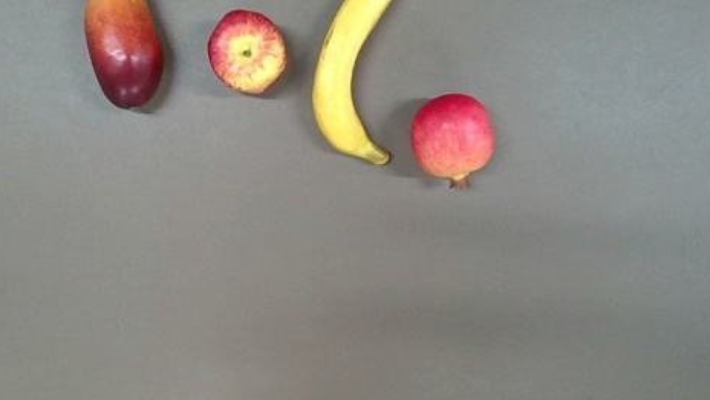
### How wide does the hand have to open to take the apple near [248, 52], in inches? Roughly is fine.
It's about 3 inches across.

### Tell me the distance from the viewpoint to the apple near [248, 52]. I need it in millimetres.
526 millimetres, roughly.

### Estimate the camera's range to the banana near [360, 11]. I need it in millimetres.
Close to 537 millimetres.

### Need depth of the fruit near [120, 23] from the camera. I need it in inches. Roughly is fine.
21 inches, roughly.

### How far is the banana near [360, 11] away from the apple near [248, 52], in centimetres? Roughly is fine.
It comes to 11 centimetres.

